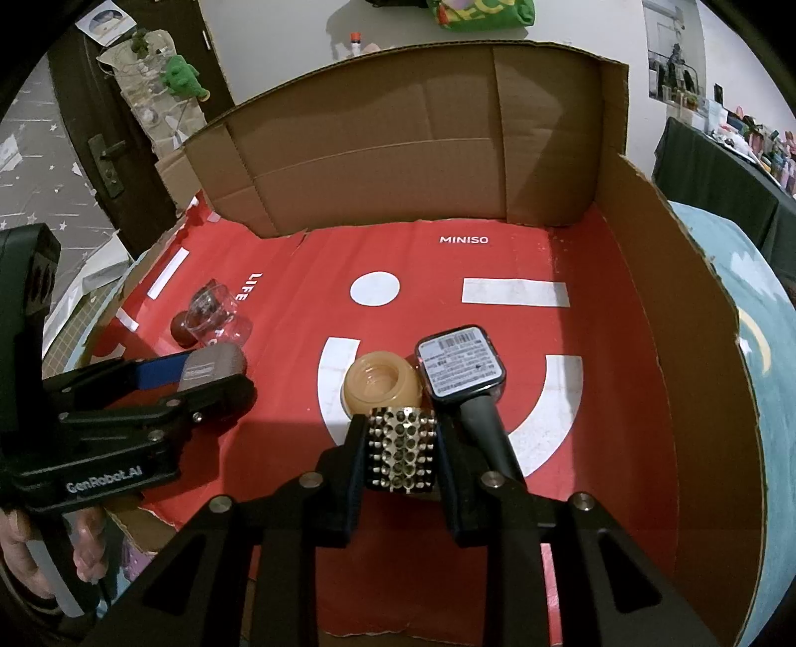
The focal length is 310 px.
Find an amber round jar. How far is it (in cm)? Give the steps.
Position in the image: (382, 384)
Opposite edges: (343, 386), (419, 377)
Apparent size = √((419 - 343)² + (386 - 377)²) = 77 px
Actual size ≈ 3.4 cm
Distance from the camera = focal length × actual size / apparent size = 310 × 3.4 / 77 = 13.7 cm
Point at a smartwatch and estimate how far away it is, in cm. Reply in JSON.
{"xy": [460, 362], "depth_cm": 12.4}
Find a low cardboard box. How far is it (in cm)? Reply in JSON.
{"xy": [398, 150], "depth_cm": 18.3}
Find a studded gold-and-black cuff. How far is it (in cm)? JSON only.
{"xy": [402, 451], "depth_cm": 10.1}
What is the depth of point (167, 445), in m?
0.08
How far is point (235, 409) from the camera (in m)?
0.14
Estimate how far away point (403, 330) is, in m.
0.17
